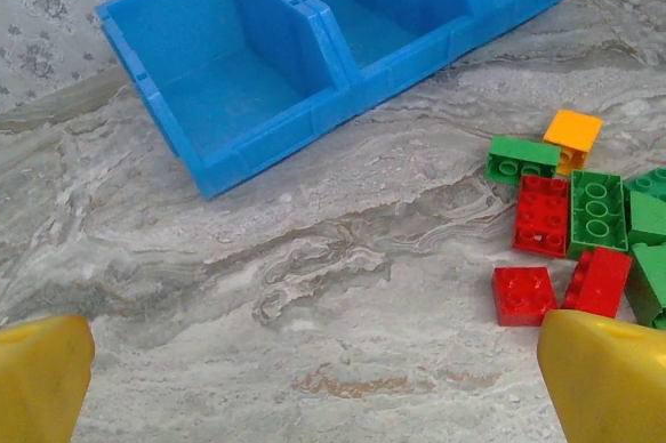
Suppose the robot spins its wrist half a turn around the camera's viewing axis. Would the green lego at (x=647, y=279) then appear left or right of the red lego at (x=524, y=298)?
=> Left
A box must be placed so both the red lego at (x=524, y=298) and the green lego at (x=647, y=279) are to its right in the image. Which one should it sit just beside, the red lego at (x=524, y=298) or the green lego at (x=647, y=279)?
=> The red lego
